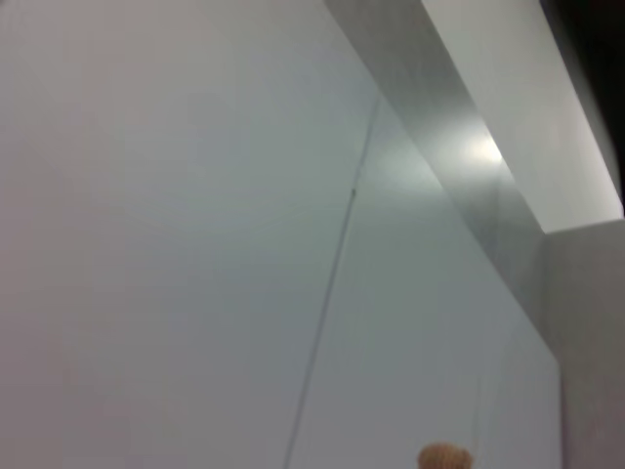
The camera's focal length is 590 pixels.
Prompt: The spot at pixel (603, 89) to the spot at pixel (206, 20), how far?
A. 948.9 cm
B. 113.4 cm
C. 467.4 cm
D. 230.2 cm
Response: B. 113.4 cm

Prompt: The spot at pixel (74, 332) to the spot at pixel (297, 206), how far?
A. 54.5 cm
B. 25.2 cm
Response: B. 25.2 cm

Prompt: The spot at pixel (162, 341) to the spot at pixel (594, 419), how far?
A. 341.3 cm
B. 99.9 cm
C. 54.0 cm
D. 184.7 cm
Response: B. 99.9 cm

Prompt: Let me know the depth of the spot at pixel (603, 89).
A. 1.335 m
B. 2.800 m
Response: A. 1.335 m

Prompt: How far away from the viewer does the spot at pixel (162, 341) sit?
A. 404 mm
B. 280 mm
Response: A. 404 mm

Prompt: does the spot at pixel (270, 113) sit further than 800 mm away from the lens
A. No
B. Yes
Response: A. No

